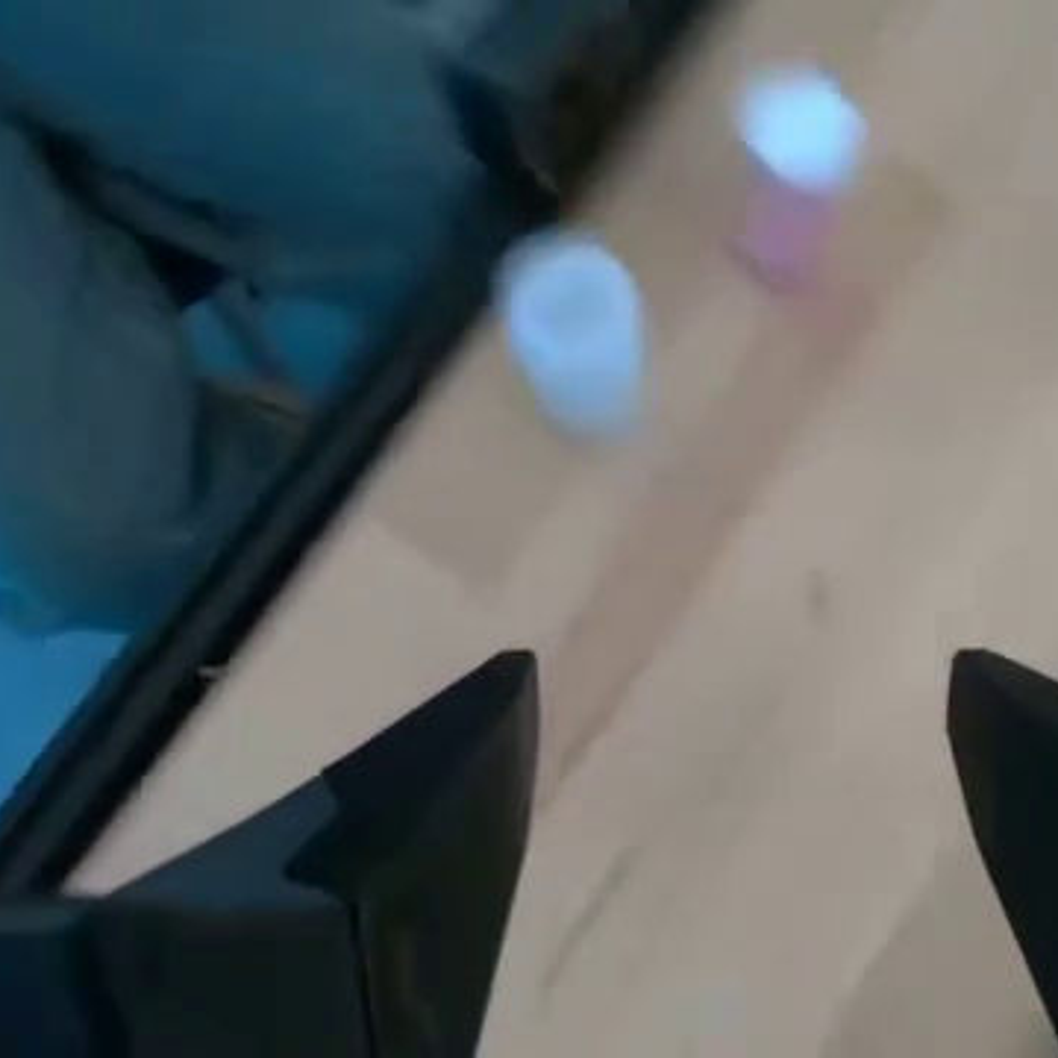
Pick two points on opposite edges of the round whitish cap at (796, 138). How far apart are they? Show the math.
Physical span ≈ 2.6 cm
Endpoints: (767, 168), (842, 93)
Span in pixels = √((842 − 767)² + (168 − 93)²) = 106 px
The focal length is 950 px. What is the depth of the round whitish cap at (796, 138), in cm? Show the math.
Distance from the camera = focal length × physical span / span in pixels = 950 × 2.6 / 106 = 23.3 cm
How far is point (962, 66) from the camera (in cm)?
29.6
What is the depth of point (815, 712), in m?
0.260
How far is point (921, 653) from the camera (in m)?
0.263
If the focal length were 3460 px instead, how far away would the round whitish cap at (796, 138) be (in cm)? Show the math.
Distance from the camera = focal length × physical span / span in pixels = 3460 × 2.6 / 106 = 84.9 cm
